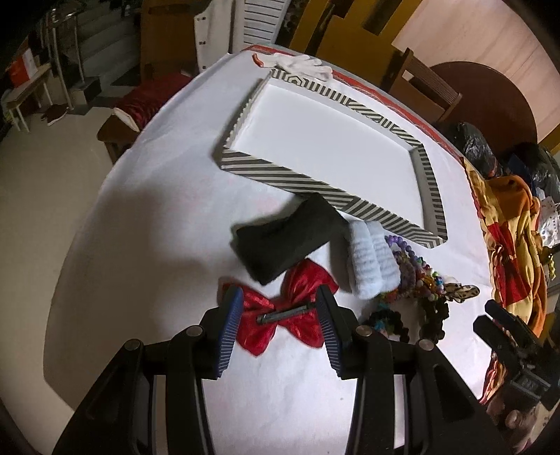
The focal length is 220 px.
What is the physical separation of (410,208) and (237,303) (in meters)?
0.317

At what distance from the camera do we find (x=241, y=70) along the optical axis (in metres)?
0.323

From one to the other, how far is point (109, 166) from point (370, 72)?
1429mm

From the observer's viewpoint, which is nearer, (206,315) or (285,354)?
(206,315)

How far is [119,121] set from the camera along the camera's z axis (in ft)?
1.901

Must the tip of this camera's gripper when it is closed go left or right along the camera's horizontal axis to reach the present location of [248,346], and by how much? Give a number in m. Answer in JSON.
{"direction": "left", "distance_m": 0.027}

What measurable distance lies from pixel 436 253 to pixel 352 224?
204mm

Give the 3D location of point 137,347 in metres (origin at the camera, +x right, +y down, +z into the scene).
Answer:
(-0.056, 0.044, 0.062)

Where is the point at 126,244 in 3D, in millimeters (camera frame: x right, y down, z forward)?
(-149, 9, 168)

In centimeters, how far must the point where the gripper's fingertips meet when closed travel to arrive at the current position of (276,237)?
6.8

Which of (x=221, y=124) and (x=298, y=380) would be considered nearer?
(x=298, y=380)

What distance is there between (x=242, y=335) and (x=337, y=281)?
4.48 inches

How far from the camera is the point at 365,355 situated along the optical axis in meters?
0.063

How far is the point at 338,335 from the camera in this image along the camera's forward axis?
0.076 m

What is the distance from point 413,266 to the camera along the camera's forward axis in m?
0.239

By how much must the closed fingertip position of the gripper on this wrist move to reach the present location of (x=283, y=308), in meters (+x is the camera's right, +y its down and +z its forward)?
(0.003, 0.028, 0.048)

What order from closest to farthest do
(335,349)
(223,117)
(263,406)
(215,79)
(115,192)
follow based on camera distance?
1. (335,349)
2. (263,406)
3. (115,192)
4. (223,117)
5. (215,79)

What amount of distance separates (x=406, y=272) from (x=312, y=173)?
0.172 metres

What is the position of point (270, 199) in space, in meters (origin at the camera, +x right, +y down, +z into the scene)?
(-0.011, -0.038, 0.230)

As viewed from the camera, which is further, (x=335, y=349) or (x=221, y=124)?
(x=221, y=124)

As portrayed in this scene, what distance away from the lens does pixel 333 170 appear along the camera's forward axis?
0.274 metres

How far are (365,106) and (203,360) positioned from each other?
1.375 ft

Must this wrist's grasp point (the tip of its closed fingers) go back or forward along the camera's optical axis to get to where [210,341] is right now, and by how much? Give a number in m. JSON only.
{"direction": "back", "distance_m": 0.058}

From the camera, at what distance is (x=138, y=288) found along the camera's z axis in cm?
15.9

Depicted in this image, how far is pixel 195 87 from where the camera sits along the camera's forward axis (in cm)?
27.9

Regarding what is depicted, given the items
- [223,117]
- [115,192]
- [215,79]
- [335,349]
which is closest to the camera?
[335,349]

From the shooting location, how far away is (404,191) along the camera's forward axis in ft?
1.030
